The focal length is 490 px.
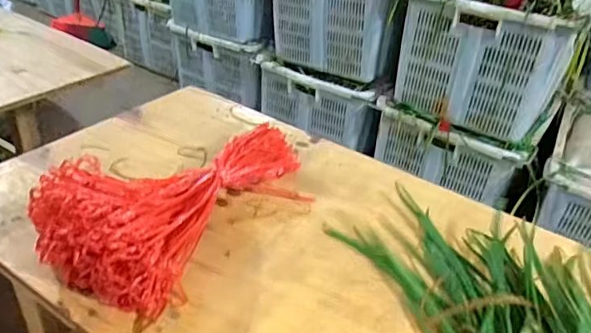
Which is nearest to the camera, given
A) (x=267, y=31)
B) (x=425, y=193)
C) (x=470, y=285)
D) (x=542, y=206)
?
(x=470, y=285)

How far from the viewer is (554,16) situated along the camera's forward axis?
4.043ft

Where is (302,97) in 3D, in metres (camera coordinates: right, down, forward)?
(0.025, -0.251, 1.792)

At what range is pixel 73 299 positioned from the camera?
478mm

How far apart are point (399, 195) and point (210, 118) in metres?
0.347

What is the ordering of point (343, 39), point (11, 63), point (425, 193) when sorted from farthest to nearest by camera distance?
point (343, 39) → point (11, 63) → point (425, 193)

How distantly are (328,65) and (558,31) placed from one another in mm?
730

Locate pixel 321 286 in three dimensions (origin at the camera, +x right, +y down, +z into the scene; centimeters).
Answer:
(2.8, 12.7, 52.0)

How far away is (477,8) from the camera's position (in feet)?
4.359

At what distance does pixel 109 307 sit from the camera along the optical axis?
474 millimetres

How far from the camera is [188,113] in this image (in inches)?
32.92

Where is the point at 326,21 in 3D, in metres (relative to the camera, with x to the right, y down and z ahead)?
(0.103, -0.486, 1.649)

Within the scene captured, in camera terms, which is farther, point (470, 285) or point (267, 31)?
point (267, 31)

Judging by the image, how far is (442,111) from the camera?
59.18 inches

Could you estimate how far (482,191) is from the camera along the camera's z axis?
5.018 feet

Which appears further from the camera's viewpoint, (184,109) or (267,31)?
(267,31)

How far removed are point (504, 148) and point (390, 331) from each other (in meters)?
1.094

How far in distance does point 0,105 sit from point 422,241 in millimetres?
721

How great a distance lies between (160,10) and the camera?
240.3cm

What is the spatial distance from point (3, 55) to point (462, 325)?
0.952m

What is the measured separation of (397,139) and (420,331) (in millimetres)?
1148

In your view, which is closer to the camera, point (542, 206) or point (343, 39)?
point (542, 206)

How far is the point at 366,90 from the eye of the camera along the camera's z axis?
169.2 cm
